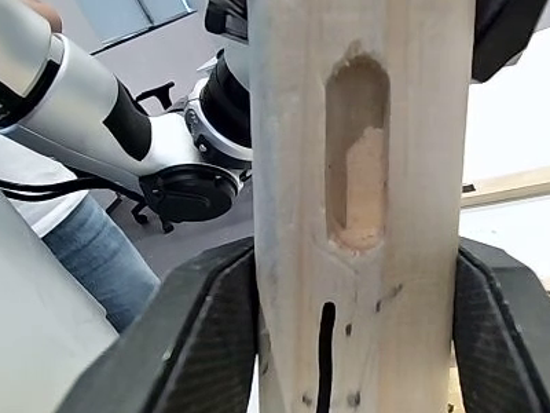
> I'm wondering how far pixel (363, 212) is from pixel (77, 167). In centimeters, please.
33.1 cm.
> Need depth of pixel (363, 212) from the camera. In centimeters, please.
7.5 cm.
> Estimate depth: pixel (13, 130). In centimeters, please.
32.5 cm.
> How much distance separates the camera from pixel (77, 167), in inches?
14.1 in.
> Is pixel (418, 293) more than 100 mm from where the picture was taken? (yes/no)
No.
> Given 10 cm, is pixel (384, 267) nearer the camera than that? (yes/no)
Yes.
